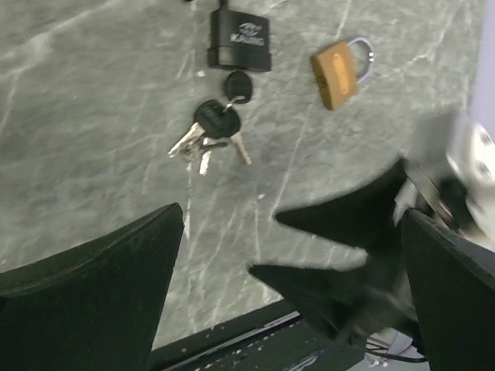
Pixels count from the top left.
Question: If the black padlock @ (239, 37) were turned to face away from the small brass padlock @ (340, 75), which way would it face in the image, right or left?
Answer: Left.

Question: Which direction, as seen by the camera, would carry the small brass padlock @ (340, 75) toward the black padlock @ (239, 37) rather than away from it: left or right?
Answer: Left.

